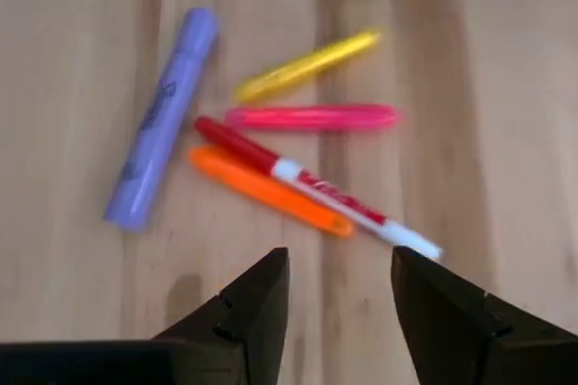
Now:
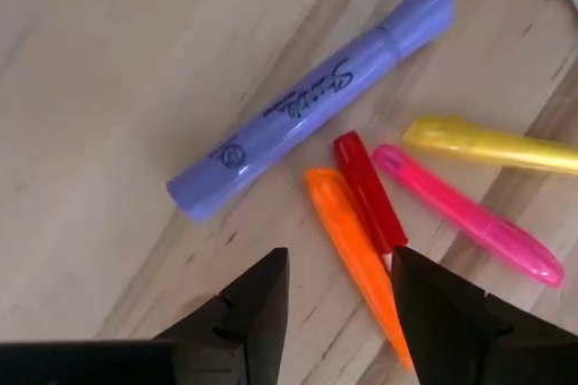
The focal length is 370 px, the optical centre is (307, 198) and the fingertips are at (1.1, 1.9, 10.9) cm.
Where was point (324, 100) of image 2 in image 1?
[168, 105]
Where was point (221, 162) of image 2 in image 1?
[130, 179]
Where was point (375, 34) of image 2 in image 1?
[176, 55]
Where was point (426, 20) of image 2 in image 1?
[201, 28]
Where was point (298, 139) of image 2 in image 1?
[171, 139]
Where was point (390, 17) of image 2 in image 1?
[180, 38]
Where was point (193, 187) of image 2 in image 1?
[121, 206]
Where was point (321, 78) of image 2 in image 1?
[157, 95]
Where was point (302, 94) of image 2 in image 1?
[152, 110]
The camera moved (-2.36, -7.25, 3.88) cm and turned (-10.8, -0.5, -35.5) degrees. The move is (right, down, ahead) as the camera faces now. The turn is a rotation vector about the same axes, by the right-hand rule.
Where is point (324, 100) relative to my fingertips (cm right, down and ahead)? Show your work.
Same point in image 1: (168, 105)
Lens distortion: small
With the camera's turn undone = (168, 105) rotated by (10.8, 0.5, 35.5) degrees = (268, -40)
Parallax in y = -40 − 100 = -140 px
Pixels from centre = -40 − 198 = -238 px
Depth = (focal length × move down − pixels from centre × move ahead) ÷ parallax = (370 × (-7.25) − (-238) × 3.88) ÷ (-140) = (-2682.5 − (-923.44)) ÷ (-140) = -1759.06 ÷ (-140) = 12.6 cm
Right of the camera = (x − centre x) × depth ÷ focal length = (324 − 307) × 12.6 ÷ 370 = 0.6 cm
Down from the camera = (y − centre y) × depth ÷ focal length = (100 − 198) × 12.6 ÷ 370 = -3.3 cm
From the fingertips = (right, down, depth) − fingertips = (0.6, -3.3, 12.6) − (1.1, 1.9, 10.9) = (-0.5, -5.2, 1.7) cm
Between the fingers? no
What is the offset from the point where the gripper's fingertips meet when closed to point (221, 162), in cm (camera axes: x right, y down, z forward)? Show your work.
Same point in image 1: (130, 179)
Lens distortion: small
With the camera's turn undone = (130, 179) rotated by (10.8, 0.5, 35.5) degrees = (192, 7)
Parallax in y = 7 − 162 = -155 px
Pixels from centre = 7 − 198 = -191 px
Depth = (focal length × move down − pixels from centre × move ahead) ÷ parallax = (370 × (-7.25) − (-191) × 3.88) ÷ (-155) = (-2682.5 − (-741.08)) ÷ (-155) = -1941.42 ÷ (-155) = 12.5 cm
Right of the camera = (x − centre x) × depth ÷ focal length = (221 − 307) × 12.5 ÷ 370 = -2.9 cm
Down from the camera = (y − centre y) × depth ÷ focal length = (162 − 198) × 12.5 ÷ 370 = -1.2 cm
From the fingertips = (right, down, depth) − fingertips = (-2.9, -1.2, 12.5) − (1.1, 1.9, 10.9) = (-4.0, -3.1, 1.6) cm
Between the fingers? no
